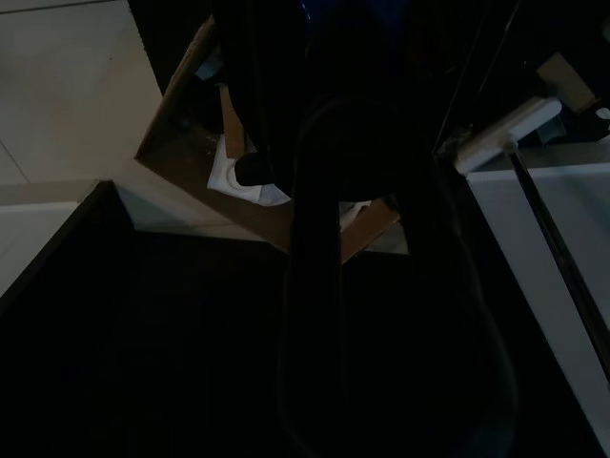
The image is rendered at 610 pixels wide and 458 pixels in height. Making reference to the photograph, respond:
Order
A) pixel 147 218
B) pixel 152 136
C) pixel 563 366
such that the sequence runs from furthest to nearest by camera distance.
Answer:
pixel 147 218 > pixel 152 136 > pixel 563 366

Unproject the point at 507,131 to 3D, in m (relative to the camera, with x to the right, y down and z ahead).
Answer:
(0.360, -0.189, 0.666)

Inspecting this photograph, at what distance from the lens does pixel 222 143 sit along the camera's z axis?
71.2cm

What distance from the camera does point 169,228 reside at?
1.011m

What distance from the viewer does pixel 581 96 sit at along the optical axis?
0.783 metres

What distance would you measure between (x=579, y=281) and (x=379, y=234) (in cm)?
45.7

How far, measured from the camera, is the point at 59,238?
77.6 cm

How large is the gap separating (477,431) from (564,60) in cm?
92.8

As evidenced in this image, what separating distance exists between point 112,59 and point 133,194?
12.44 inches

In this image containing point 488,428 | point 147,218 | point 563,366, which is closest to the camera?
point 488,428

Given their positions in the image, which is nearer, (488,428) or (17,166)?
(488,428)

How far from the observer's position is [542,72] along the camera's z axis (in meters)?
0.758

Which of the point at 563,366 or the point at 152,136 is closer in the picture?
the point at 563,366

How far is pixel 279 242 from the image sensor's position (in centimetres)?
79.8

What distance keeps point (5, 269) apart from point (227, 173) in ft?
1.715

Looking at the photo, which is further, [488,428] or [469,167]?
[469,167]

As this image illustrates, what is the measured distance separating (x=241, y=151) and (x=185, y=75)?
0.497 feet

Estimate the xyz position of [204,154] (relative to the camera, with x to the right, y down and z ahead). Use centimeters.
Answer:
(-21.5, -17.6, 80.0)

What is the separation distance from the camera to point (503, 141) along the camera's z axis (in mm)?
672

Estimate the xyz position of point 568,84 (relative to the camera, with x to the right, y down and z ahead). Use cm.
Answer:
(54.4, -31.5, 77.0)

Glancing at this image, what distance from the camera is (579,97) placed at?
784mm

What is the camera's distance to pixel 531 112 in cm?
64.5

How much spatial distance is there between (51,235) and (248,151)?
1.690 ft
